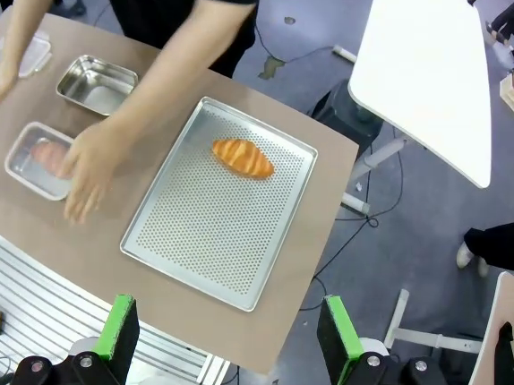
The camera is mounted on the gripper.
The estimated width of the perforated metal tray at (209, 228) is 30.2 cm.
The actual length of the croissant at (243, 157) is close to 11.4 cm.
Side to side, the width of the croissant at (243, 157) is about 6.9 cm.
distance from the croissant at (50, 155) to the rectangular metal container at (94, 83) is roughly 22.7 cm
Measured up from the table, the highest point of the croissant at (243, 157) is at 5.1 cm.
